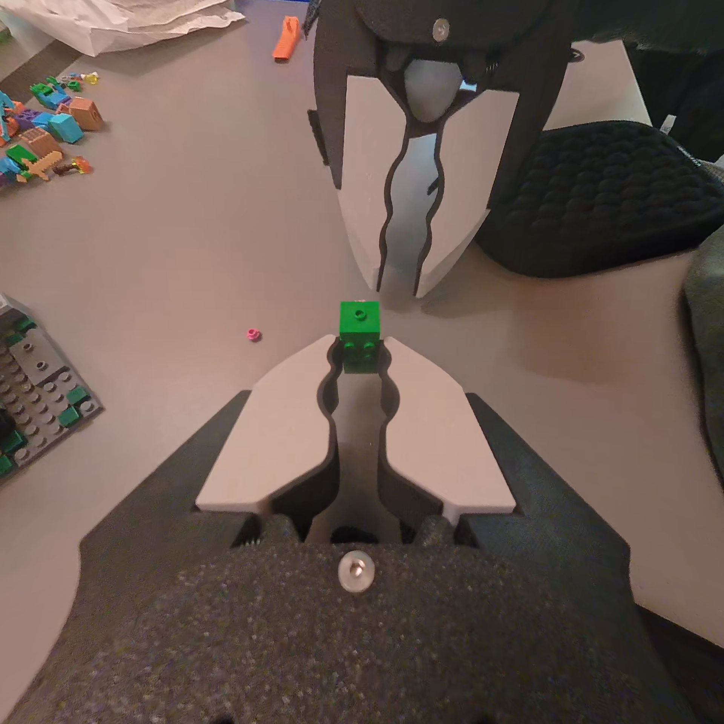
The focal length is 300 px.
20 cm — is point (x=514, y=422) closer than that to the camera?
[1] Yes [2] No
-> [1]
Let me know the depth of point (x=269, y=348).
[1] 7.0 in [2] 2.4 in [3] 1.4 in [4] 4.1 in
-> [1]
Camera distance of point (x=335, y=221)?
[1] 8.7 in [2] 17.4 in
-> [1]
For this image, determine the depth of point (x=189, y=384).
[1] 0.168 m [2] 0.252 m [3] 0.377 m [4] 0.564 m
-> [1]
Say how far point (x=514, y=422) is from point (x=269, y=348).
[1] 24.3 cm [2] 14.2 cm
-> [2]
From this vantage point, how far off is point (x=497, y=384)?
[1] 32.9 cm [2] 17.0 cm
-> [2]
